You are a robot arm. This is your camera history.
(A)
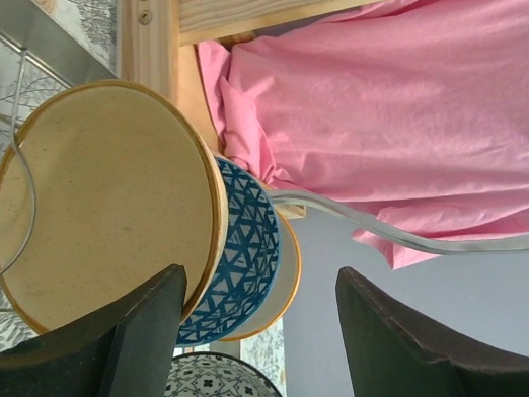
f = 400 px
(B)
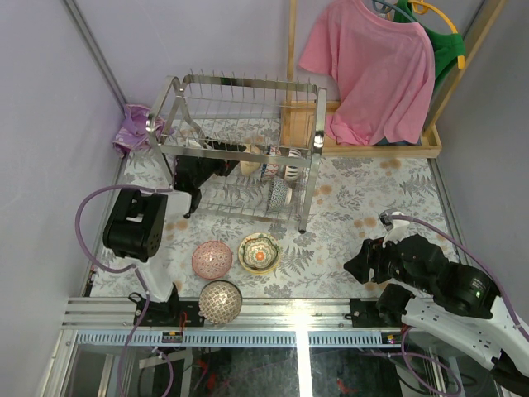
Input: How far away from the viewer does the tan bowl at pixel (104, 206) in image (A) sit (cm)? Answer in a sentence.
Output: The camera is 18.6 centimeters from the tan bowl at pixel (104, 206) in image (A).
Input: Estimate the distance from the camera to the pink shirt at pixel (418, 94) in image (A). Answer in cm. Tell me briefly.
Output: Close to 50.7 centimeters.
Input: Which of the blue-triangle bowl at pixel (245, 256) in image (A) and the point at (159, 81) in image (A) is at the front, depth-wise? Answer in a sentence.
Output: The nearer one is the blue-triangle bowl at pixel (245, 256) in image (A).
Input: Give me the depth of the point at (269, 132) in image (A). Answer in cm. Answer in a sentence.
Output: I'd say 56.1 centimeters.
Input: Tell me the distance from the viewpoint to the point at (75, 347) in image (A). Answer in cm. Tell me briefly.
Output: 6.4 centimeters from the camera.
